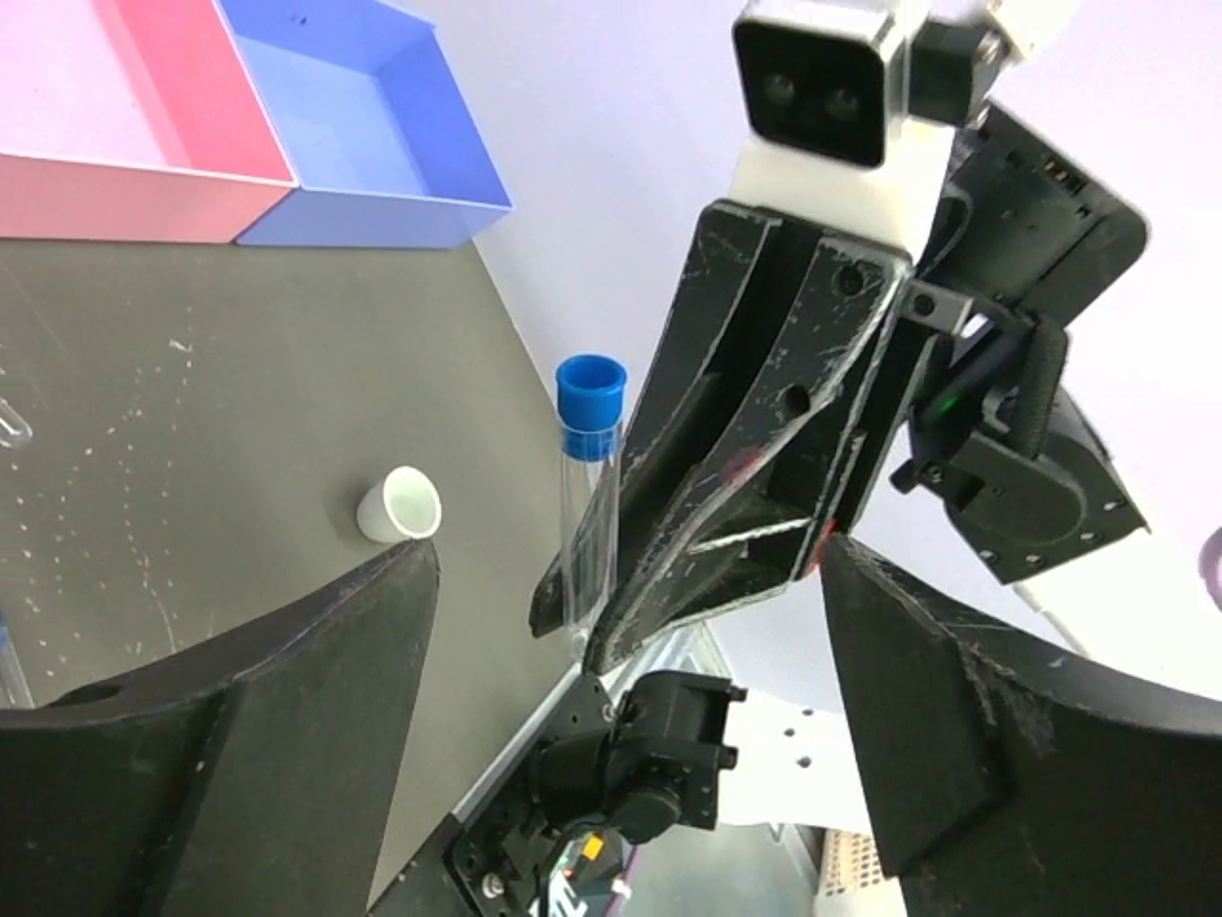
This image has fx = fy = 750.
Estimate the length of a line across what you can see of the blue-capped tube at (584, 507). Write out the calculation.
True span: about 1.2 cm
Opposite edges: (562, 507), (617, 507)
Apparent span = 617 - 562 = 55 px
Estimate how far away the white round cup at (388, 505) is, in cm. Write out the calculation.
True span: about 4.9 cm
Opposite edges: (359, 505), (440, 505)
Apparent span = 440 - 359 = 81 px
Depth = focal length * true span / apparent span = 750 * 4.9 / 81 = 45.4 cm
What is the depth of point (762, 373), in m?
0.190
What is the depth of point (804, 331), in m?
0.188
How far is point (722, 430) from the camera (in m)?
0.200
